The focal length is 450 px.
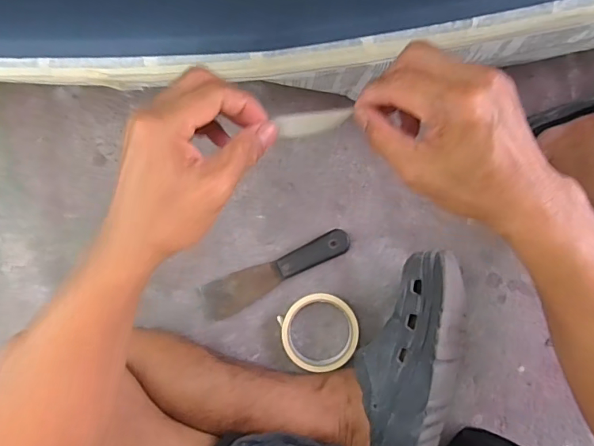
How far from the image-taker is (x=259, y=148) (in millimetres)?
297

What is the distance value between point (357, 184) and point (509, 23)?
0.25m

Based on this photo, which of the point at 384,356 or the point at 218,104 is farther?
the point at 384,356

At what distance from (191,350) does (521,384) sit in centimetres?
40.6

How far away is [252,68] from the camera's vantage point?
1.315ft

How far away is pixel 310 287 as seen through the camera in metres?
0.58

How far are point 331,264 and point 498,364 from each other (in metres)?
0.24

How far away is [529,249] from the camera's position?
0.28 metres

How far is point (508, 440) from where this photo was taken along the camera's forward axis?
1.852 ft

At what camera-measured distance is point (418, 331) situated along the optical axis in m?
0.48

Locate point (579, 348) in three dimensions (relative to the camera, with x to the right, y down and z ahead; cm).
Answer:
(17.2, 7.6, 27.6)

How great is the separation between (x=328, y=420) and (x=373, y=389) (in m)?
0.07

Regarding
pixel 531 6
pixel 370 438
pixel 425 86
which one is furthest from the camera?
pixel 370 438

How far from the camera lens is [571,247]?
0.27 metres

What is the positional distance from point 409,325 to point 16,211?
0.52 meters

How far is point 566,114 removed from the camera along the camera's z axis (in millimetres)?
530

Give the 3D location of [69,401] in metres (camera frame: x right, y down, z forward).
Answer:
(-0.139, 0.109, 0.277)

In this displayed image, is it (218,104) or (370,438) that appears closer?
(218,104)

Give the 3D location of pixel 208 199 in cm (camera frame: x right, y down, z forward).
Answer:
(-5.5, -1.4, 27.8)

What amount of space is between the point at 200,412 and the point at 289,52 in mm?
361

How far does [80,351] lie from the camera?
0.28 meters

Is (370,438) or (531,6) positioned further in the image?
(370,438)

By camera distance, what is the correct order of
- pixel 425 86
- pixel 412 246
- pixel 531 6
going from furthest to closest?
pixel 412 246
pixel 531 6
pixel 425 86
